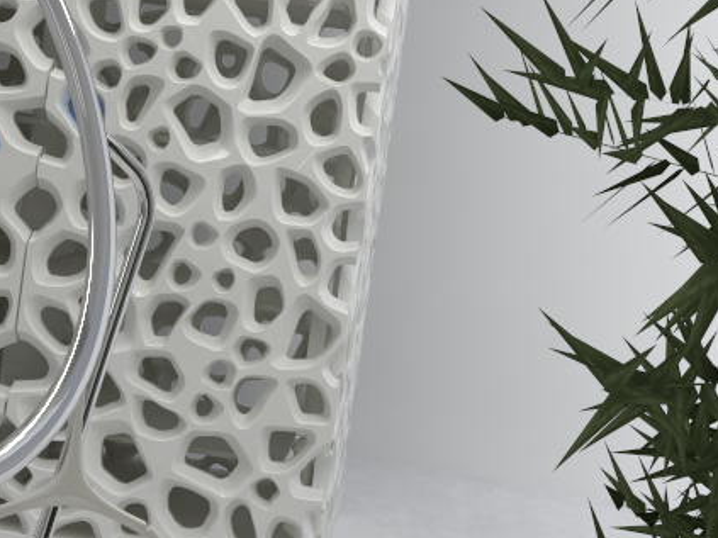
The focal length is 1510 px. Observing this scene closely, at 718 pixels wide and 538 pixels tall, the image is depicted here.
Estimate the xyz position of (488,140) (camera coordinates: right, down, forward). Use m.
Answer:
(0.58, -0.58, 6.71)

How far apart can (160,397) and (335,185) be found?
0.84 metres

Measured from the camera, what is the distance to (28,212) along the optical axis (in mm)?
4849

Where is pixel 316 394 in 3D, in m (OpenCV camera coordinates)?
(-0.13, 0.40, 4.79)

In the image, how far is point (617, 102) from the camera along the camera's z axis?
21.9 ft

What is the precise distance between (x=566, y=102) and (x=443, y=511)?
190cm

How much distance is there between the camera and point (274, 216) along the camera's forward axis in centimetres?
452

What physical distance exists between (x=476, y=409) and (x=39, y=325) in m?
2.69

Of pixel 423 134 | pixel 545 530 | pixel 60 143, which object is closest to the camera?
pixel 60 143

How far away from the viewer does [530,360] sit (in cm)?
678

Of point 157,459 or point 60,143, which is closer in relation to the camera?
point 157,459

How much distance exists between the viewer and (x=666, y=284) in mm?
6714

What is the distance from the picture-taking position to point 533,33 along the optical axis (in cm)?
666

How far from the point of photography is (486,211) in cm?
674

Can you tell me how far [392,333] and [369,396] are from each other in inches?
12.0

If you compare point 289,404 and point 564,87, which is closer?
point 564,87

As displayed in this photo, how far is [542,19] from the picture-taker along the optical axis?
666cm

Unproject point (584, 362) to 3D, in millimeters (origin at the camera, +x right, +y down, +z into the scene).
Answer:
(226, 93, 1518)

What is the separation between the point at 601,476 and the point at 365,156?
9.20 ft

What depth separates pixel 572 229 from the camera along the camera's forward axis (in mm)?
6719

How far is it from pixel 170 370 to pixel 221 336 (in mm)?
1202

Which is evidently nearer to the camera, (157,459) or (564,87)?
(564,87)

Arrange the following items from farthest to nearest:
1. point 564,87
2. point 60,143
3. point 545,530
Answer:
point 545,530 → point 60,143 → point 564,87
